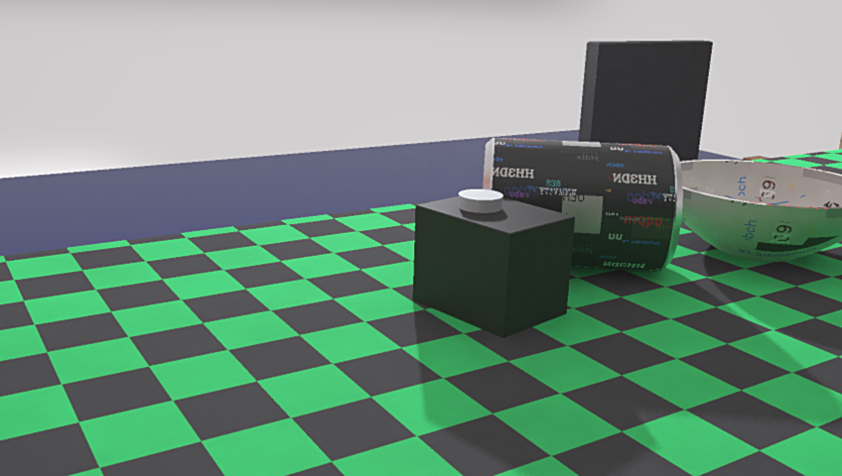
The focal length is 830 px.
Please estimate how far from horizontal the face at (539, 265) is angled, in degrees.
90°.
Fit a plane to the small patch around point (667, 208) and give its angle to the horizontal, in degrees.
76°.
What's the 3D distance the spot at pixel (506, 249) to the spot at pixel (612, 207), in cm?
10 cm.
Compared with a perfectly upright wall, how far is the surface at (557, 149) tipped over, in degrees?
72°.
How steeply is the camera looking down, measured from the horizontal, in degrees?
17°.
